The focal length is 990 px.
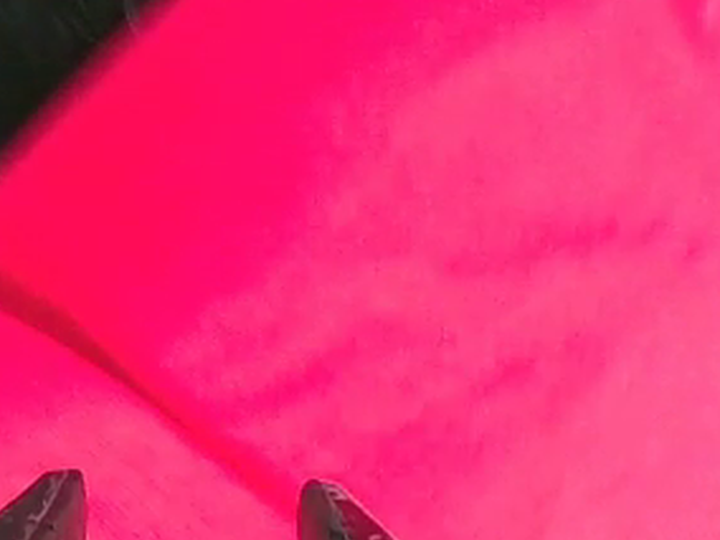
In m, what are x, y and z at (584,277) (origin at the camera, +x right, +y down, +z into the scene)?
(0.053, 0.002, 0.249)

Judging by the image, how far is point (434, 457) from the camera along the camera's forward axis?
0.793 feet

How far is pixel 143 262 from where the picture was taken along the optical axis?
19.5 cm

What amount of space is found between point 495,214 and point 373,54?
4.8cm

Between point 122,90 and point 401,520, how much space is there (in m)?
0.12

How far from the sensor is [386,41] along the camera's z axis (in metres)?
0.21

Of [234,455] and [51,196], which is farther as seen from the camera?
[234,455]

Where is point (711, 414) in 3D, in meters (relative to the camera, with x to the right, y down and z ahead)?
(0.094, 0.040, 0.282)

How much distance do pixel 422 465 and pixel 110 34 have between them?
123mm

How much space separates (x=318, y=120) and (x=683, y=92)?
0.09 metres

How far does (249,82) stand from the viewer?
7.78 inches

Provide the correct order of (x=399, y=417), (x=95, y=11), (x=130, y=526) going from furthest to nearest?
(x=399, y=417)
(x=130, y=526)
(x=95, y=11)

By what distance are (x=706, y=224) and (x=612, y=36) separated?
57 millimetres

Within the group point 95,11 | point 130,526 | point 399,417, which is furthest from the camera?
point 399,417

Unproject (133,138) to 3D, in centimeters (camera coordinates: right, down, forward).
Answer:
(-4.3, -2.5, 18.9)

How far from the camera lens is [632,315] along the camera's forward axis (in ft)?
0.85

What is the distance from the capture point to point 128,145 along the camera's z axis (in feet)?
0.62

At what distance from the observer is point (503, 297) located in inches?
9.41

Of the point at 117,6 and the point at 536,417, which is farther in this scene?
the point at 536,417

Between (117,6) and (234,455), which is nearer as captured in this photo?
(117,6)

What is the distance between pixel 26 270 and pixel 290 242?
2.18 inches

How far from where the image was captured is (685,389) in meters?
0.28

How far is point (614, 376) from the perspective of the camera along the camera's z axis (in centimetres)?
26.2
